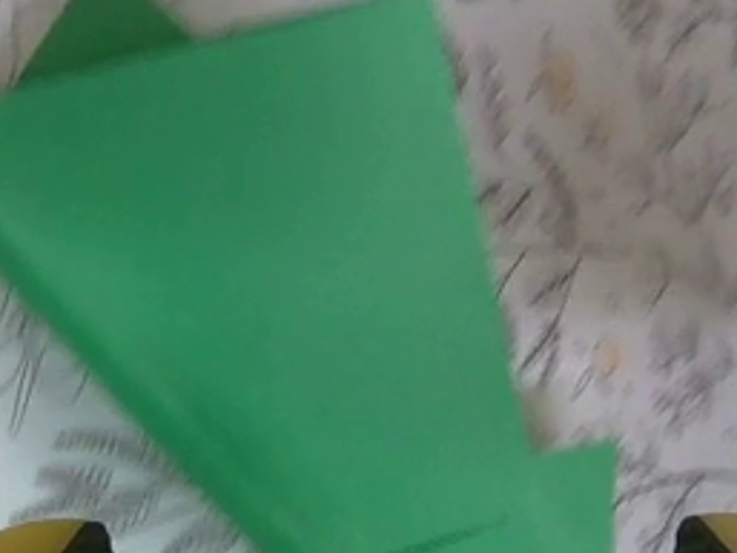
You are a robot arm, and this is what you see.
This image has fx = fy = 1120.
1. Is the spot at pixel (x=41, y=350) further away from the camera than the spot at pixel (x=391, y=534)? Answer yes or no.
no
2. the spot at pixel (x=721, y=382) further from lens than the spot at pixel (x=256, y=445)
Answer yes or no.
yes
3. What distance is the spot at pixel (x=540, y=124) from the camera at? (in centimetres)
26.0
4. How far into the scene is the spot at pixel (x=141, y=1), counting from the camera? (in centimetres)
19.0
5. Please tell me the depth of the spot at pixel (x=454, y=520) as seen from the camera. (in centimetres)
21.9
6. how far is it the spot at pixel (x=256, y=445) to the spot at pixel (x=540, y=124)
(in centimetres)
10.9
